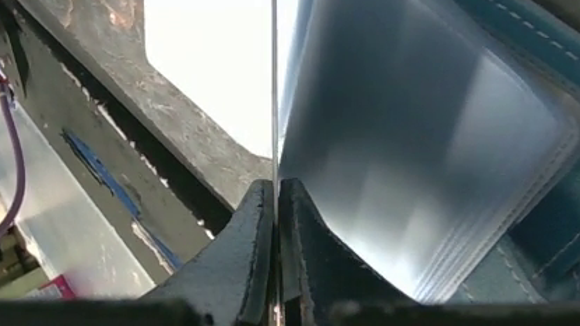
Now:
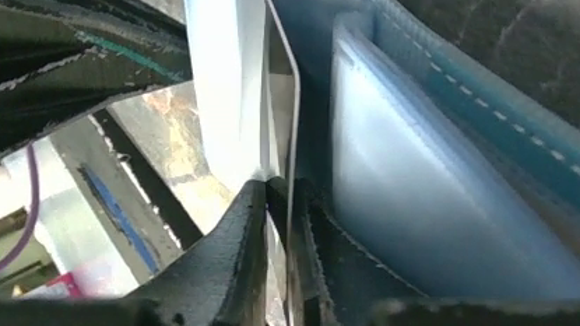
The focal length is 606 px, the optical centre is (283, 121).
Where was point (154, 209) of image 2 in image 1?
[130, 144]
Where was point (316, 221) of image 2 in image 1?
on the gripper
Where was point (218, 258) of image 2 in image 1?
on the gripper
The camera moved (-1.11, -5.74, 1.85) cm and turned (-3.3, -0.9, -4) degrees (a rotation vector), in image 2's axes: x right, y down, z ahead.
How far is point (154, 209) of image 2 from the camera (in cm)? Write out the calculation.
Match in image 1: (130, 144)
Lens distortion: small
Corrected for the turn = (130, 144) rotated by (3.3, 0.9, 4) degrees = (140, 99)
Disparity in y = 99 - 209 = -110 px
Pixels from centre = 99 - 121 = -22 px
Depth = (focal length * move down - pixels from centre * move ahead) / disparity = (606 * (-5.74) - (-22) * 1.85) / (-110) = (-3478.44 - (-40.7)) / (-110) = -3437.74 / (-110) = 31.3 cm
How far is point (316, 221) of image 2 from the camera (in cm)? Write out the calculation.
Match in image 1: it moves with the camera, so can't triangulate
Estimated depth ~ 11.2 cm
